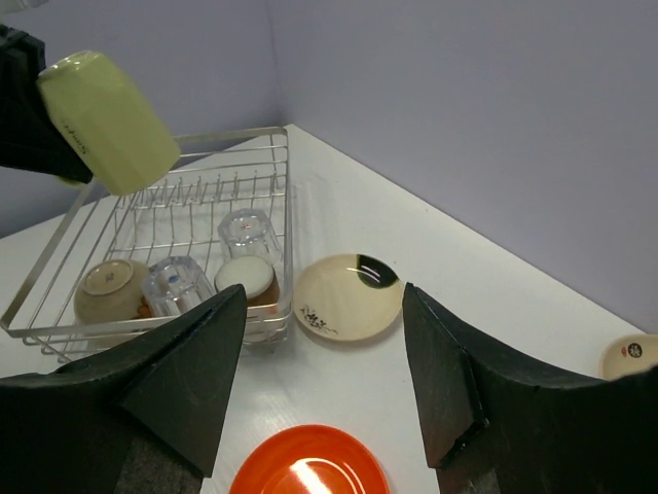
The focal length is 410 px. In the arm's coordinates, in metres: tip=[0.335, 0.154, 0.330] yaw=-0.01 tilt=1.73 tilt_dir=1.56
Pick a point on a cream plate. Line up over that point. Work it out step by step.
Cream plate: pixel (348, 295)
Going straight down, the gripper lands: below the image
Offset right in the image ≈ 0.004 m
Offset up in the image ≈ 0.275 m
Image right, in the arm's axes = (cos(yaw), sin(yaw)) = (cos(-0.01), sin(-0.01)) = (1.000, -0.010)
Image up, in the arm's axes = (-sin(yaw), cos(yaw)) = (0.010, 1.000)
Move = offset right × image right + offset up × image up = 0.004 × (1.000, -0.010) + 0.275 × (0.010, 1.000) = (0.007, 0.275) m
New position = tip + move = (0.335, 0.154) + (0.007, 0.275) = (0.342, 0.429) m
Length of the move = √(0.007² + 0.275²) = 0.275 m
Lined up before moving (within 0.02 m)? 0.275 ≥ 0.02, so no
